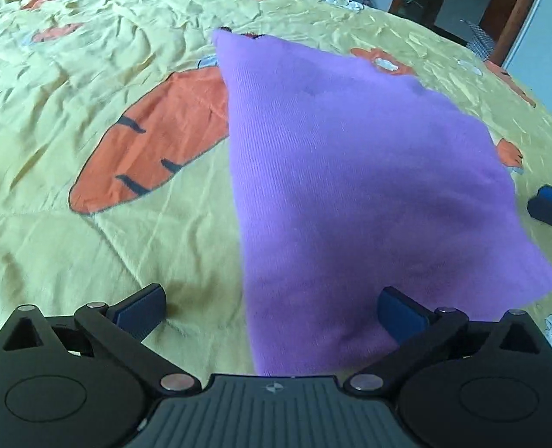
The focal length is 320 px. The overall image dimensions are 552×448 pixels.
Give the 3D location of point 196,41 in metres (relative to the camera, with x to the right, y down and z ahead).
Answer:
(-0.084, -0.194, 0.298)

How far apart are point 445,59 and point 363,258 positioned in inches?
20.72

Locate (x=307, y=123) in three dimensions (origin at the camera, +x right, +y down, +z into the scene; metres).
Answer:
(0.018, -0.057, 0.176)

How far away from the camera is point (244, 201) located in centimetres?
15.4

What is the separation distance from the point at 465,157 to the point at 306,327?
19.3 cm

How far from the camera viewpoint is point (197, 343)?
13.4 centimetres

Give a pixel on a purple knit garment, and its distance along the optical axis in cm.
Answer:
[355,191], 16.5 cm

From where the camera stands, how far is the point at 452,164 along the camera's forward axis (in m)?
0.211

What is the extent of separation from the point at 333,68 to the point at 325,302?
199 mm

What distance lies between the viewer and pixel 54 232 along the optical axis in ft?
0.480

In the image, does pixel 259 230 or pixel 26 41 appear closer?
pixel 259 230

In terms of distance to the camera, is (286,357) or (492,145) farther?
(492,145)

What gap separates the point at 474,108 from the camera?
0.359 meters

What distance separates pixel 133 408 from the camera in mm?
51

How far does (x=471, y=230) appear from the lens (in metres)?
0.184

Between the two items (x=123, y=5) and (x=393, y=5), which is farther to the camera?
(x=393, y=5)

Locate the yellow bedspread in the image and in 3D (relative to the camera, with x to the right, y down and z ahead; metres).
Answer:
(62, 118), at (-0.161, -0.078, 0.195)

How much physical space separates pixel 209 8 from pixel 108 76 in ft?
0.812

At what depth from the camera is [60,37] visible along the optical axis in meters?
0.279
